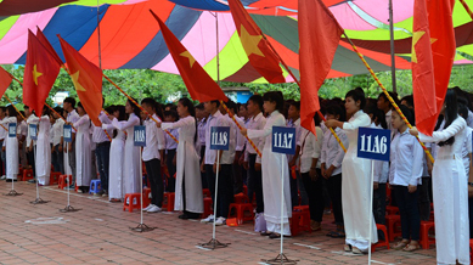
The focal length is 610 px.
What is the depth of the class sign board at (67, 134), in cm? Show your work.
Edge pixels: (67, 124), (67, 142)
True size ≈ 29.8 cm
Size in the image = 142 - 124 = 18 px
Depth = focal length · true size / size in the image = 610 · 29.8 / 18 = 1009.9 cm
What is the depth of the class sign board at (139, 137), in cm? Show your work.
Edge pixels: (139, 125), (139, 146)
True size ≈ 29.0 cm
Size in the image = 146 - 125 = 21 px
Depth = focal length · true size / size in the image = 610 · 29.0 / 21 = 842.4 cm
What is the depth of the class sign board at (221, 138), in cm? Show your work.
Edge pixels: (219, 126), (219, 150)
True size ≈ 27.2 cm
Size in the image = 150 - 126 = 24 px
Depth = focal length · true size / size in the image = 610 · 27.2 / 24 = 691.3 cm
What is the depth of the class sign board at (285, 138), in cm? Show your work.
Edge pixels: (283, 126), (283, 154)
True size ≈ 27.8 cm
Size in the image = 154 - 126 = 28 px
Depth = focal length · true size / size in the image = 610 · 27.8 / 28 = 605.6 cm
